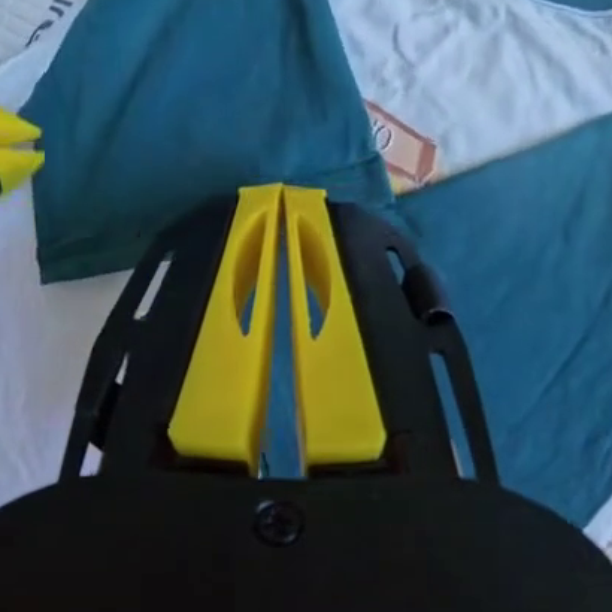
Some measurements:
Tell me how far into the scene the spot at pixel [569, 105] sits, measured from the camera. [inches] Reply in plain English. Looks like 5.5 in.
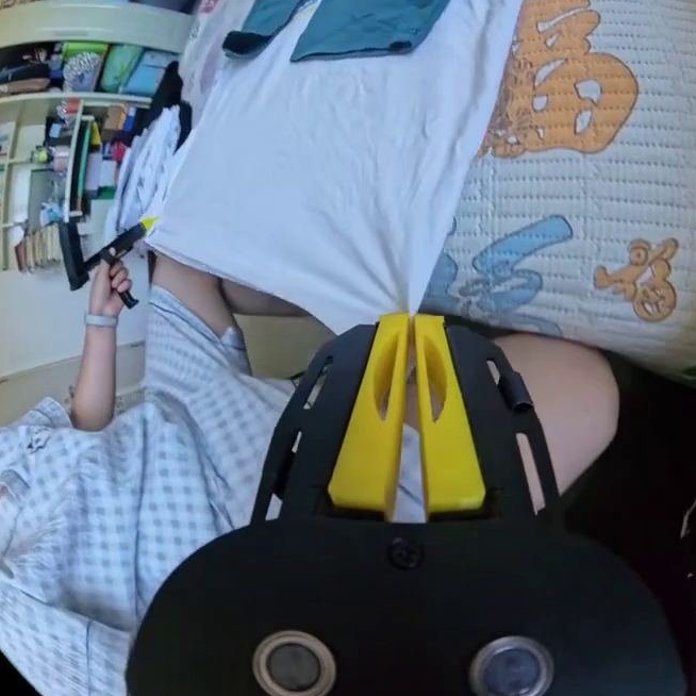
Tell me how far into the scene the spot at pixel [502, 79] sits, measured from the camera. [inches] Reply in plain English. Looks like 5.0 in.
